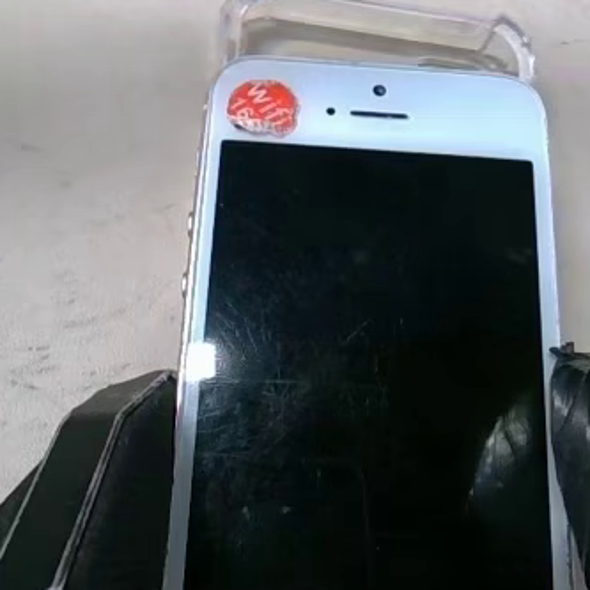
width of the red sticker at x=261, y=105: 0.011 meters
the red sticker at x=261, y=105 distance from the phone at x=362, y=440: 0.055 meters
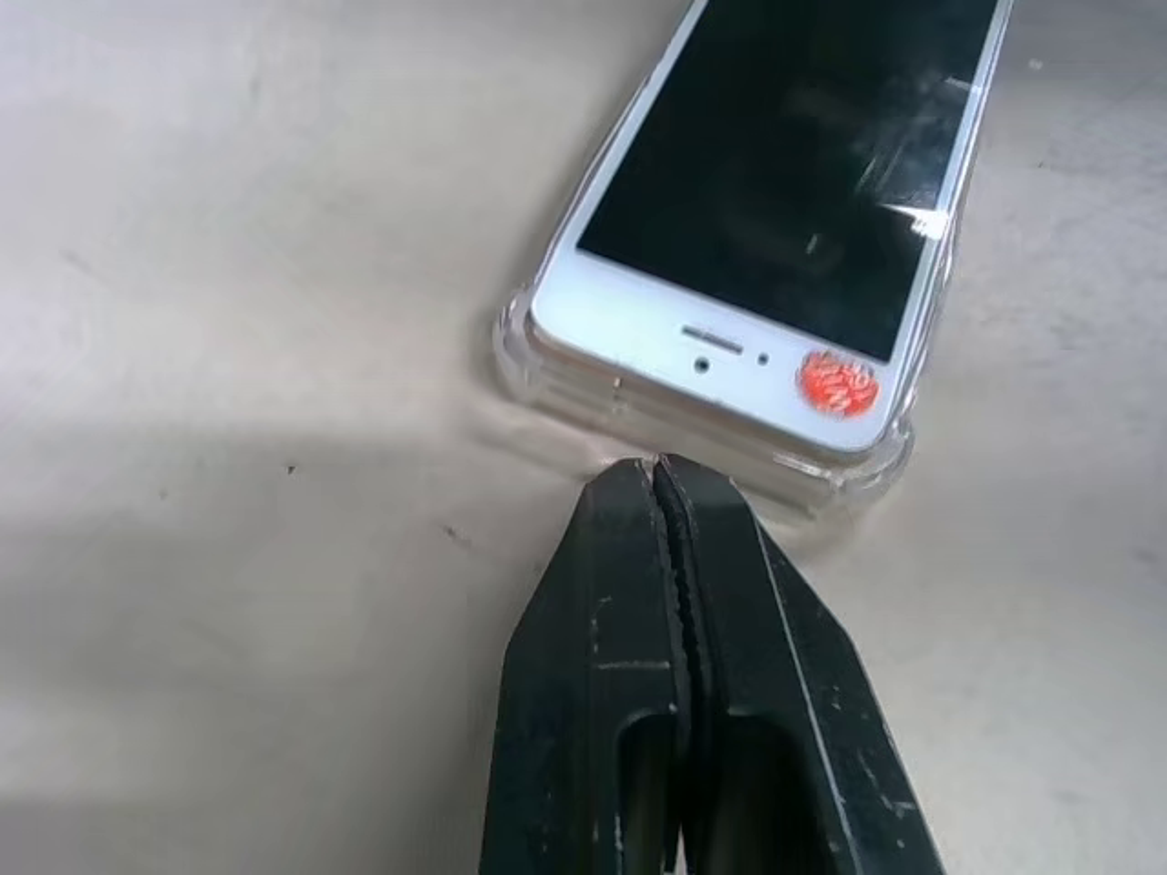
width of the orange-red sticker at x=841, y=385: 0.012 meters
